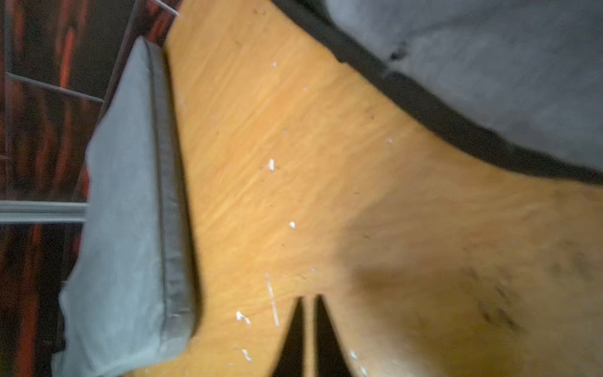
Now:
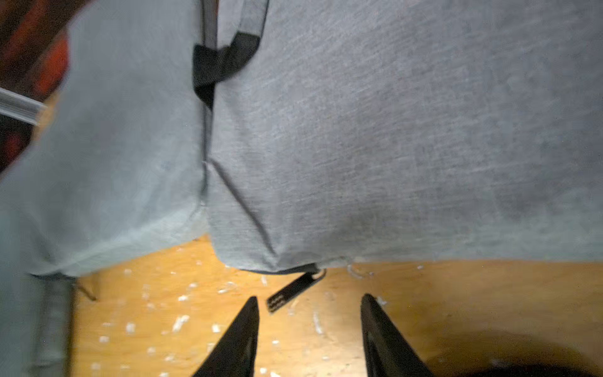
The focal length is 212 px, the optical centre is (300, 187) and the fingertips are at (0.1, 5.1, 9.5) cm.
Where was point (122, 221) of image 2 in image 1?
[121, 346]
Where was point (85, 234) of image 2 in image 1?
[106, 351]
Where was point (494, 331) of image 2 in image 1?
out of view
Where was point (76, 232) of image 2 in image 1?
[101, 347]
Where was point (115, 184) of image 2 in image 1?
[115, 311]
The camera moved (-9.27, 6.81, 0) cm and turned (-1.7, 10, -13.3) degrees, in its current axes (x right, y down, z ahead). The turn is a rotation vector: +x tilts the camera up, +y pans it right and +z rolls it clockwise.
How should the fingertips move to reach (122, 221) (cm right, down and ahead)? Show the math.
Match in image 1: (121, 346)
Lens distortion: small
Corrected for the turn = (121, 346) rotated by (1.7, -10, 13.3) degrees = (11, 310)
Disparity in x = 11 - 122 = -111 px
Pixels from centre = 11 - 300 = -289 px
Depth = (focal length * move right - pixels from centre * move ahead) / disparity = (212 * (-9.27) - (-289) * 0) / (-111) = (-1965.24 - 0) / (-111) = -1965.24 / (-111) = 17.7 cm
Right of the camera: about -15.0 cm
Down from the camera: about 2.6 cm
Offset = (right, down, depth) - fingertips = (-15.0, 2.6, 17.7) - (0.1, 5.1, 9.5) = (-15.1, -2.5, 8.2) cm
Between the fingers? no
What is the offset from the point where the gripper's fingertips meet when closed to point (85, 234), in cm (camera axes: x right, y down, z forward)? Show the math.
Match in image 1: (106, 351)
Lens distortion: small
Corrected for the turn = (106, 351) rotated by (1.7, -10, 13.3) degrees = (-12, 314)
Disparity in x = -12 - 85 = -97 px
Pixels from centre = -12 - 300 = -312 px
Depth = (focal length * move right - pixels from centre * move ahead) / disparity = (212 * (-9.27) - (-312) * 0) / (-97) = (-1965.24 - 0) / (-97) = -1965.24 / (-97) = 20.3 cm
Right of the camera: about -20.7 cm
Down from the camera: about 4.2 cm
Offset = (right, down, depth) - fingertips = (-20.7, 4.2, 20.3) - (0.1, 5.1, 9.5) = (-20.8, -0.9, 10.8) cm
Between the fingers? no
